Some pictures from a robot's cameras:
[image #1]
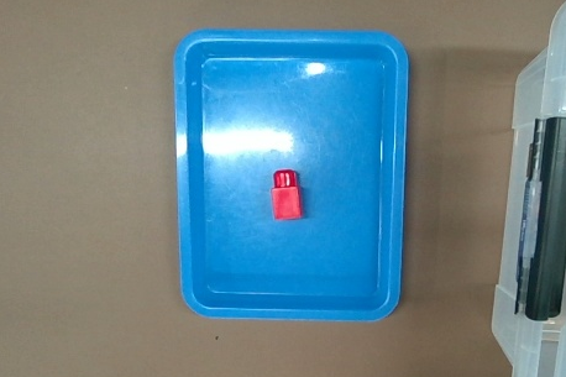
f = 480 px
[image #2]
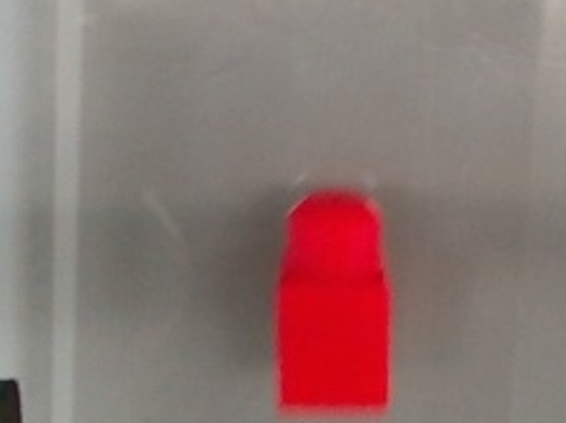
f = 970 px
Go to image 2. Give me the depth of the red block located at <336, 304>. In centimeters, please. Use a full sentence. The camera sees the red block located at <336, 304> at a depth of 26.4 cm.
